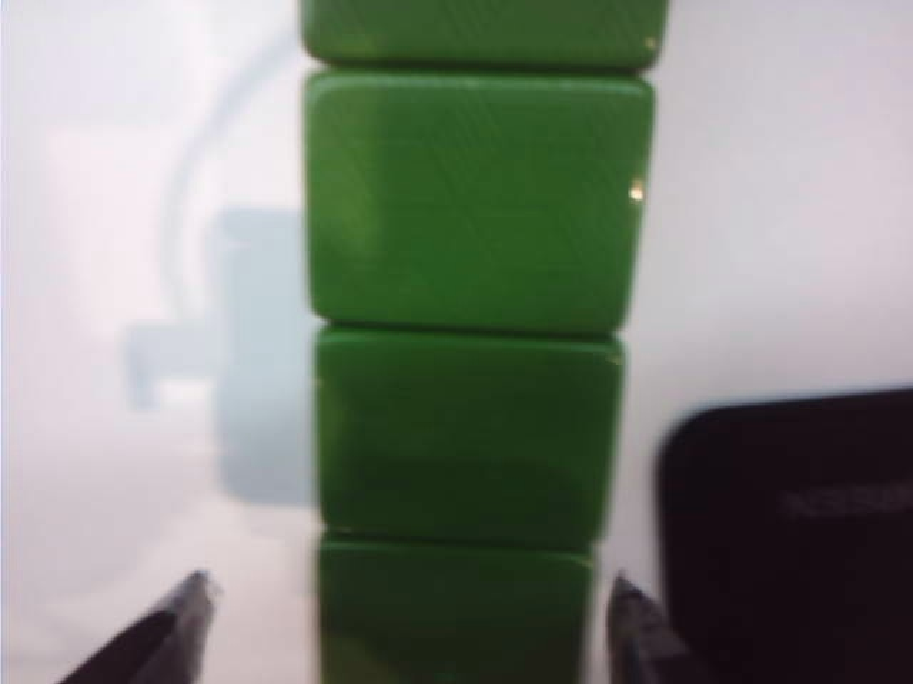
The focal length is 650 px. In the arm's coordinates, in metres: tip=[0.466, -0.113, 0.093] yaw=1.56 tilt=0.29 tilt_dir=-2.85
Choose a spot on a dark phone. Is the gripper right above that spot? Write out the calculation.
Dark phone: at (788, 498)
Spot straight below the gripper: (411, 583)
Error right in the image ≈ 0.072 m
Error up in the image ≈ -0.002 m
Image right, in the arm's axes = (cos(yaw), sin(yaw)) = (cos(1.56), sin(1.56)) = (0.011, 1.000)
Image up, in the arm's axes = (-sin(yaw), cos(yaw)) = (-1.000, 0.011)
Move = error right · image right + error up · image up = 0.072 · (0.011, 1.000) + (-0.002) · (-1.000, 0.011) = (0.003, 0.072) m
Target = tip + move = (0.466, -0.113) + (0.003, 0.072) = (0.469, -0.041) m
Length of the move = √(0.003² + 0.072²) = 0.072 m
Lined up (within 0.02 m)? 0.072 ≥ 0.02, so no
